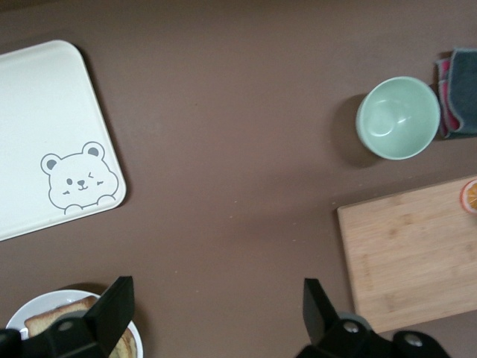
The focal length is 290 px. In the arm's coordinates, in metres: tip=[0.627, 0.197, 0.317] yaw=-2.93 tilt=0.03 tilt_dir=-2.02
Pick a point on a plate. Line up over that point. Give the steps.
Plate: pixel (48, 301)
Spot straight below the gripper: (228, 198)
Error right in the image ≈ -0.294 m
Error up in the image ≈ -0.158 m
Image right, in the arm's axes = (cos(yaw), sin(yaw)) = (cos(-2.93), sin(-2.93)) = (-0.978, -0.210)
Image up, in the arm's axes = (-sin(yaw), cos(yaw)) = (0.210, -0.978)
Move = error right * image right + error up * image up = -0.294 * (-0.978, -0.210) + (-0.158) * (0.210, -0.978) = (0.254, 0.216) m
Target = tip + move = (0.627, 0.197) + (0.254, 0.216) = (0.881, 0.413) m
Distance to move = sqrt(0.254^2 + 0.216^2) = 0.333 m
Lined up already (within 0.02 m)? 0.333 >= 0.02, so no
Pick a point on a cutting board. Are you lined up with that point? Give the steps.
Cutting board: pixel (410, 242)
Spot straight below the gripper: (228, 198)
Error right in the image ≈ 0.308 m
Error up in the image ≈ -0.079 m
Image right, in the arm's axes = (cos(yaw), sin(yaw)) = (cos(-2.93), sin(-2.93)) = (-0.978, -0.210)
Image up, in the arm's axes = (-sin(yaw), cos(yaw)) = (0.210, -0.978)
Move = error right * image right + error up * image up = 0.308 * (-0.978, -0.210) + (-0.079) * (0.210, -0.978) = (-0.318, 0.013) m
Target = tip + move = (0.627, 0.197) + (-0.318, 0.013) = (0.309, 0.210) m
Distance to move = sqrt((-0.318)^2 + 0.013^2) = 0.318 m
Lined up (within 0.02 m)? 0.318 >= 0.02, so no
